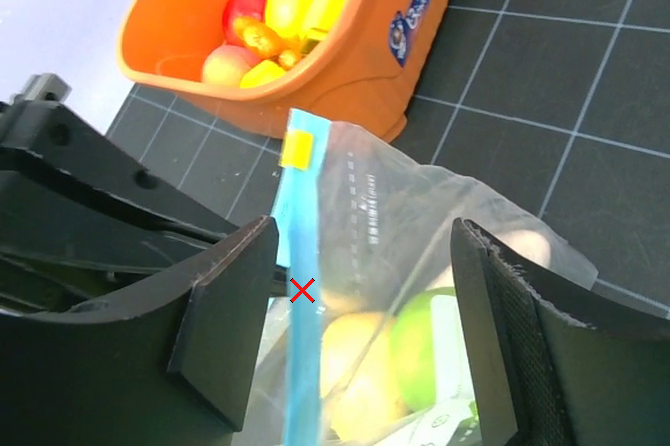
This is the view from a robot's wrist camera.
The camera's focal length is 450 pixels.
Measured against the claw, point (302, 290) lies left.
